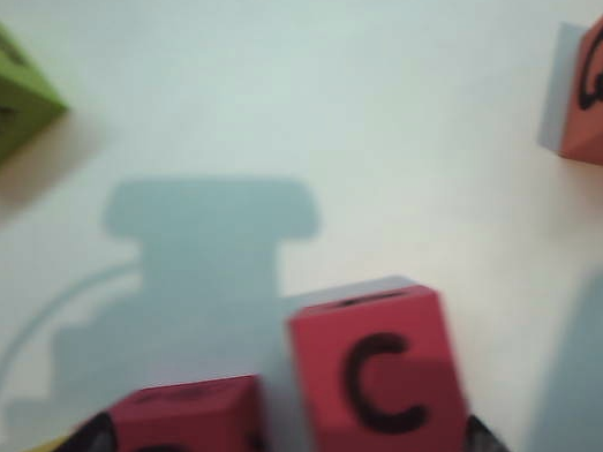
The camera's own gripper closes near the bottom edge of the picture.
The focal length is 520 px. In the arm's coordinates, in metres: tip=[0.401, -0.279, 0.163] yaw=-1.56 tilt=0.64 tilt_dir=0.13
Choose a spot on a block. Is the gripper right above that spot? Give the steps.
Block: pixel (375, 364)
Spot straight below the gripper: (327, 374)
Error right in the picture ≈ 0.015 m
Error up in the picture ≈ 0.004 m
Picture right, in the arm's axes = (cos(yaw), sin(yaw)) = (cos(-1.56), sin(-1.56)) = (0.011, -1.000)
Picture up, in the arm's axes = (-sin(yaw), cos(yaw)) = (1.000, 0.011)
Move = error right · picture right + error up · picture up = 0.015 · (0.011, -1.000) + 0.004 · (1.000, 0.011) = (0.004, -0.015) m
New position = tip + move = (0.401, -0.279) + (0.004, -0.015) = (0.405, -0.294) m
Length of the move = √(0.004² + (-0.015)²) = 0.016 m
Lined up (within 0.02 m)? 0.016 < 0.02, so yes
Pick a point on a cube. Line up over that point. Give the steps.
Cube: pixel (190, 437)
Spot straight below the gripper: (327, 374)
Error right in the picture ≈ -0.044 m
Error up in the picture ≈ -0.022 m
Picture right, in the arm's axes = (cos(yaw), sin(yaw)) = (cos(-1.56), sin(-1.56)) = (0.011, -1.000)
Picture up, in the arm's axes = (-sin(yaw), cos(yaw)) = (1.000, 0.011)
Move = error right · picture right + error up · picture up = -0.044 · (0.011, -1.000) + (-0.022) · (1.000, 0.011) = (-0.022, 0.044) m
New position = tip + move = (0.401, -0.279) + (-0.022, 0.044) = (0.379, -0.235) m
Length of the move = √((-0.022)² + 0.044²) = 0.049 m
Already lined up (within 0.02 m)? 0.049 ≥ 0.02, so no
